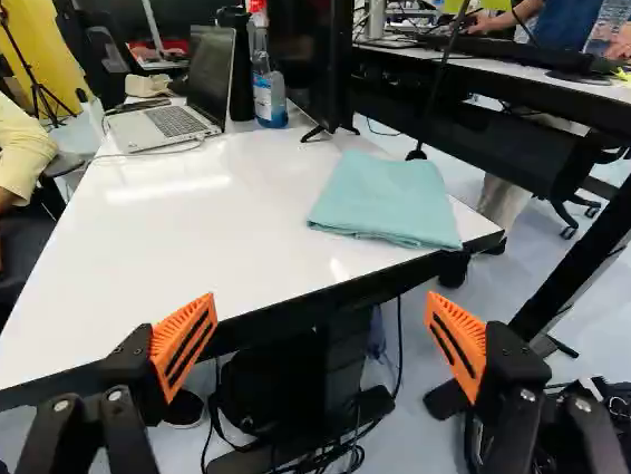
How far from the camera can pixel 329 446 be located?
80.7 centimetres

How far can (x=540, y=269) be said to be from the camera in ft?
4.42

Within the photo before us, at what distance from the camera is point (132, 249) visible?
1.101ft

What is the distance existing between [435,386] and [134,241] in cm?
104.3

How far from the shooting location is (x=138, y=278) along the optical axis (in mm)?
298

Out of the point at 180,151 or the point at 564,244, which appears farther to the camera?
the point at 564,244

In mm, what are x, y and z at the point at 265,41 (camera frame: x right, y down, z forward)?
(-114, -452, 619)

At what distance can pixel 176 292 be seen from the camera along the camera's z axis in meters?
0.28

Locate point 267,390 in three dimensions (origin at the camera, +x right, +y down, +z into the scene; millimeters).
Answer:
(-152, 485, 826)

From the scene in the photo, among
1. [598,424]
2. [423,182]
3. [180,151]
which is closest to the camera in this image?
[598,424]

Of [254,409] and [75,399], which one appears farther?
[254,409]

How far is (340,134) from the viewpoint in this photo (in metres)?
0.67

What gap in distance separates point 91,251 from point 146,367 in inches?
12.05

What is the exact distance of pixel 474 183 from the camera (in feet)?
6.13

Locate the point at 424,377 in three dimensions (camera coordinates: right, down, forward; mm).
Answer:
(402, 519, 965)

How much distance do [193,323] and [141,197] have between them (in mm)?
369

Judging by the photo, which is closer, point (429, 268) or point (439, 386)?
point (429, 268)

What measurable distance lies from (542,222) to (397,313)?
1254 millimetres

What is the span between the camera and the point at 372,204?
0.39m

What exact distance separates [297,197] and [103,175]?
375 mm

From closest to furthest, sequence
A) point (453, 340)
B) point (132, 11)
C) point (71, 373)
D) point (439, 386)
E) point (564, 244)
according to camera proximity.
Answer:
point (453, 340) < point (71, 373) < point (439, 386) < point (564, 244) < point (132, 11)

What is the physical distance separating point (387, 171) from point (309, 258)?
24.5cm

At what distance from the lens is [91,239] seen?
35.0cm
